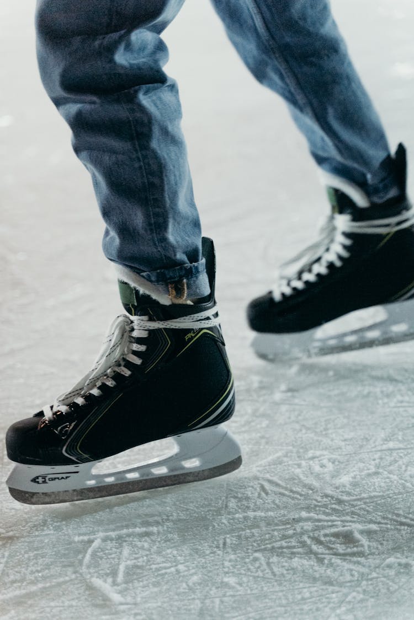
Input: Looking at this photo, what's the depth of the silver skate blade at (140,476), in feet?
Output: Close to 4.4 feet.
Input: Looking at this photo, what's the depth of the skate boot at (134,406), in feet?
Output: Close to 4.4 feet.
Input: Looking at this photo, what's the depth of the surface at (79,304), in feet?
Output: Close to 6.3 feet.
Input: Looking at this photo, what's the depth of the cuffed jean hem at (168,278), in feet?
Output: Close to 4.3 feet.
Input: Looking at this photo, what's the depth of the surface at (216,342), in feet?
Output: Close to 4.5 feet.
Input: Looking at this photo, what's the depth of the surface at (276,448), in feet?
Output: Close to 4.7 feet.
